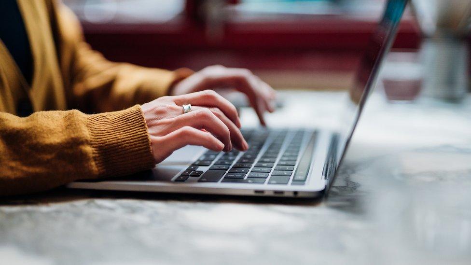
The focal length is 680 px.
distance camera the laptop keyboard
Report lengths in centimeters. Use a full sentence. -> Along the camera's viewing axis, the laptop keyboard is 72.3 cm out.
